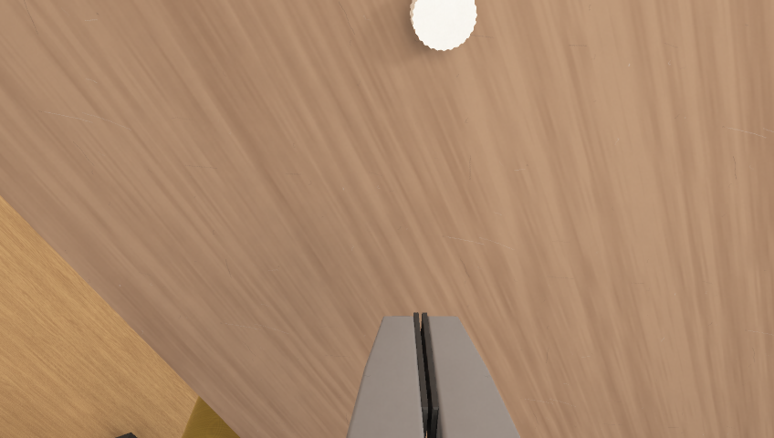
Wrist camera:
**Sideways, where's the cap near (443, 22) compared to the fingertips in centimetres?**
1.9 cm to the right

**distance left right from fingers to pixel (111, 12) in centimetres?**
14.8 cm to the left

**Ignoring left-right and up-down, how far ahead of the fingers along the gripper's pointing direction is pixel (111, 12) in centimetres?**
17.0 cm

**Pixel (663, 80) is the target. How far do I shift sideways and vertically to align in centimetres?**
14.6 cm to the right, 2.6 cm up

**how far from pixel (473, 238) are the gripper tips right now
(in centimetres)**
19.5 cm

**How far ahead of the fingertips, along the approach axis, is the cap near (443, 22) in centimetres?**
14.7 cm

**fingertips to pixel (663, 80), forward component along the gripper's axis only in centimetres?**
17.1 cm

